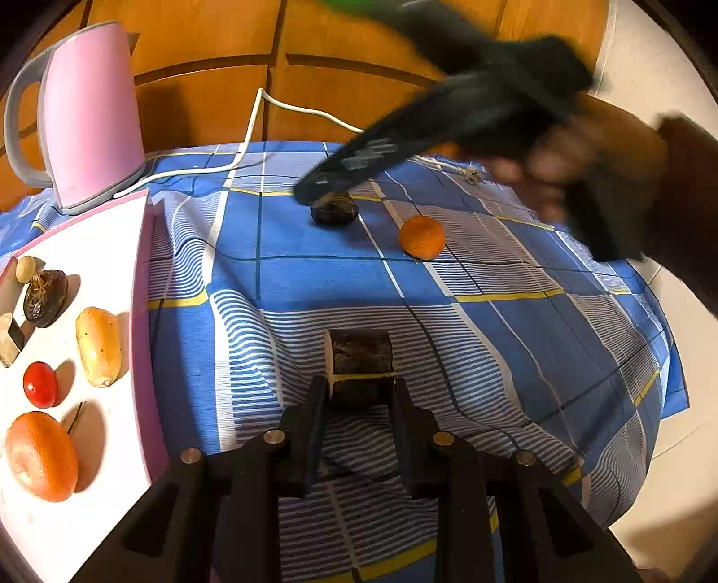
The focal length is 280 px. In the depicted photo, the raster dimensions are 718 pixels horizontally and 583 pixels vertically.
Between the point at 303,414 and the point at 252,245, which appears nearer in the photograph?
the point at 303,414

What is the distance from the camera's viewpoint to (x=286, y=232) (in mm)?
214

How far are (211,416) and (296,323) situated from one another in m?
0.071

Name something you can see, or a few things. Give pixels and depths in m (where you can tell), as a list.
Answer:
- dark wrinkled fruit [334, 211]: 0.225 m
- pink kettle [89, 121]
- orange [422, 237]: 0.210 m
- dark-skinned fruit slice [361, 358]: 0.111 m
- blue checked cloth [493, 358]: 0.165 m

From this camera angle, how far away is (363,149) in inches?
3.51

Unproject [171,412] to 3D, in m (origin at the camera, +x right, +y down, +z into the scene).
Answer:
(-0.087, 0.047, 0.102)

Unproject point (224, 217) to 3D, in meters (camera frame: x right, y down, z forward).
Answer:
(-0.115, -0.083, 0.209)

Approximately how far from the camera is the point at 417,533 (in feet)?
0.286

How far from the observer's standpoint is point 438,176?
40.3cm

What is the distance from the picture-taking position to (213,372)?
0.122 meters

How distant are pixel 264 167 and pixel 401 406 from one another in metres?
0.327

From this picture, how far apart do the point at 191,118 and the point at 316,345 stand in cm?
46.1

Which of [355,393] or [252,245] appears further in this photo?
[252,245]

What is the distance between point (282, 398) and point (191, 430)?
4.7 cm

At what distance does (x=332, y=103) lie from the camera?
378 mm

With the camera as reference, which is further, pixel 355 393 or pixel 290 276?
pixel 290 276

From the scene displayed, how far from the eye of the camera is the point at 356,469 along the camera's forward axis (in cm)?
10.4

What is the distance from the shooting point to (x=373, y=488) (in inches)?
3.95
